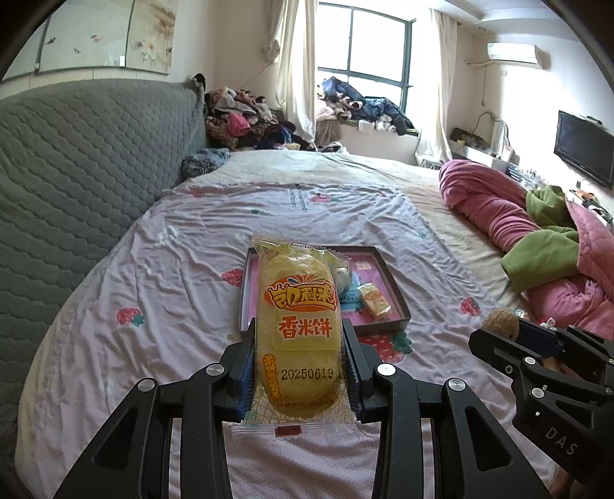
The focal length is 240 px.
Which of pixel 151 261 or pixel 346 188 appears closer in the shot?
pixel 151 261

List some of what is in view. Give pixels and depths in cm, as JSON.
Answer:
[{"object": "yellow plastic-wrapped rice cracker packet", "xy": [297, 330], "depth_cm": 9.4}]

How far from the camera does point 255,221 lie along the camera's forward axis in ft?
2.130

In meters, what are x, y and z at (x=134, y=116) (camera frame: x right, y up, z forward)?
(-0.669, 0.579, 0.625)

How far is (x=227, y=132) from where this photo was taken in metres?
1.461

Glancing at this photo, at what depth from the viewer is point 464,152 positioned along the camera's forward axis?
2.122m

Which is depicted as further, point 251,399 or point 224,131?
point 224,131

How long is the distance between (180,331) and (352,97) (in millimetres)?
3078

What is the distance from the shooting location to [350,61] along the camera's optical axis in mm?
2344

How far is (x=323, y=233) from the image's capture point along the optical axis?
24.16 inches

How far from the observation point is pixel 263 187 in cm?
86.9

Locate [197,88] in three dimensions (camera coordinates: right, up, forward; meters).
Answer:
(-0.755, 1.241, 1.220)

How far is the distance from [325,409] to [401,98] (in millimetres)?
3831

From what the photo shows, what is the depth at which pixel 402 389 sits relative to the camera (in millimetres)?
65

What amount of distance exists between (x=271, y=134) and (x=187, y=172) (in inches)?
35.72

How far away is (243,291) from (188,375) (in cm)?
18.3

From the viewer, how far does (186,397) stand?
0.060 meters

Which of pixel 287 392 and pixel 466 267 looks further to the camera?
pixel 466 267
